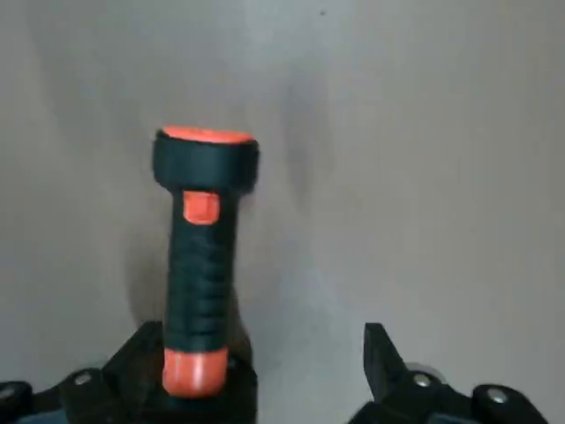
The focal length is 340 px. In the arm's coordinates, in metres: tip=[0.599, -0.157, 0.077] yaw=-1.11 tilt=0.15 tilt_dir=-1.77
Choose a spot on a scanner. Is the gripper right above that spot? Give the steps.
Scanner: pixel (202, 264)
Where the gripper would land: (260, 267)
Error right in the image ≈ -0.028 m
Error up in the image ≈ 0.029 m
Image right, in the arm's axes = (cos(yaw), sin(yaw)) = (cos(-1.11), sin(-1.11)) = (0.445, -0.896)
Image up, in the arm's axes = (-sin(yaw), cos(yaw)) = (0.896, 0.445)
Move = error right · image right + error up · image up = -0.028 · (0.445, -0.896) + 0.029 · (0.896, 0.445) = (0.014, 0.038) m
Goal = tip + move = (0.599, -0.157) + (0.014, 0.038) = (0.613, -0.119) m
Length of the move = √(0.014² + 0.038²) = 0.040 m
Lined up (within 0.02 m)? 0.040 ≥ 0.02, so no
